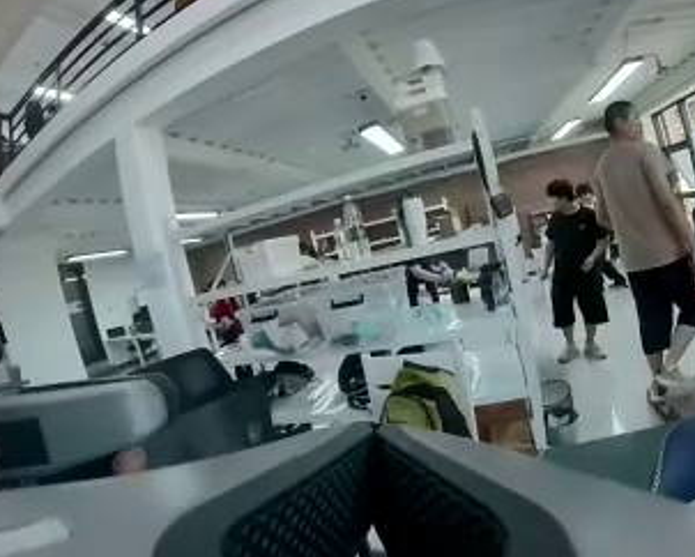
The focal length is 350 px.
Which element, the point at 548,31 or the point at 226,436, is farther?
the point at 548,31

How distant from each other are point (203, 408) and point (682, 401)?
239.1 centimetres

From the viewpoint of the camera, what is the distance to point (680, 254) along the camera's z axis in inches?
53.48

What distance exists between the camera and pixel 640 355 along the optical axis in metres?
2.23

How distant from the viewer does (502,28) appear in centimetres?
206.1

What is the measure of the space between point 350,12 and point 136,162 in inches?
61.49

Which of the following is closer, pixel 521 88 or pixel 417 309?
pixel 417 309

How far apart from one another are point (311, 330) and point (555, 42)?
300.2 centimetres

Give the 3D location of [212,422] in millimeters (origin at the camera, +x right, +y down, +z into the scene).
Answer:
(-415, 441, 1014)

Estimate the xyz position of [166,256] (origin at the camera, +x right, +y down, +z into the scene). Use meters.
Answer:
(-1.139, -0.127, 2.089)

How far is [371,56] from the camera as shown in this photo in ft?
7.14

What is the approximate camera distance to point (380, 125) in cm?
291.7

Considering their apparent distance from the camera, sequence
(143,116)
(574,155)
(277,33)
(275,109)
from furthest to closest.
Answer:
(574,155)
(275,109)
(143,116)
(277,33)

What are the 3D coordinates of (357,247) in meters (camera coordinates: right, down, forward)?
(0.048, -0.150, 1.669)

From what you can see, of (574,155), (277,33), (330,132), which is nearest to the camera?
(277,33)

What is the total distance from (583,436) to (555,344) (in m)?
1.51

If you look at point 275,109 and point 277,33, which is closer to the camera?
point 277,33

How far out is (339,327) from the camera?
1703mm

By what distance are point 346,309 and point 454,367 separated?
0.72 metres

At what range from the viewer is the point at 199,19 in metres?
1.54

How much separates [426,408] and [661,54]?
444.1 centimetres

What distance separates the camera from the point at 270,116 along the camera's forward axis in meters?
2.97

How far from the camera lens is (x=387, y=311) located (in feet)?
5.25
